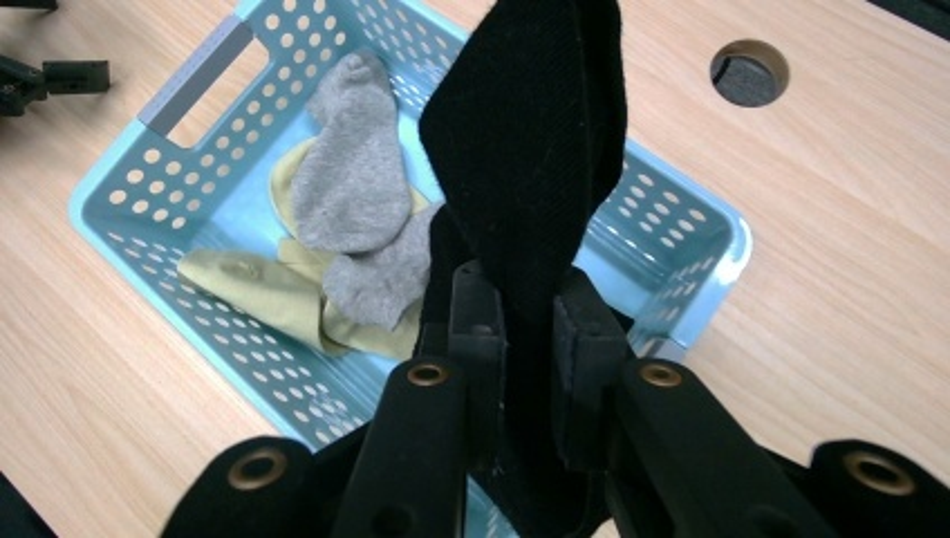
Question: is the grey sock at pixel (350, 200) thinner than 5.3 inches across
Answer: yep

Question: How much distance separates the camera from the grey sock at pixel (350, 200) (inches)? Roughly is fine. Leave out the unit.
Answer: 12

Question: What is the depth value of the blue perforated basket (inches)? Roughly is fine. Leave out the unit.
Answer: 12

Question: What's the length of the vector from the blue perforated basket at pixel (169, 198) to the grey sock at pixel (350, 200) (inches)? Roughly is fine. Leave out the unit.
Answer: 4

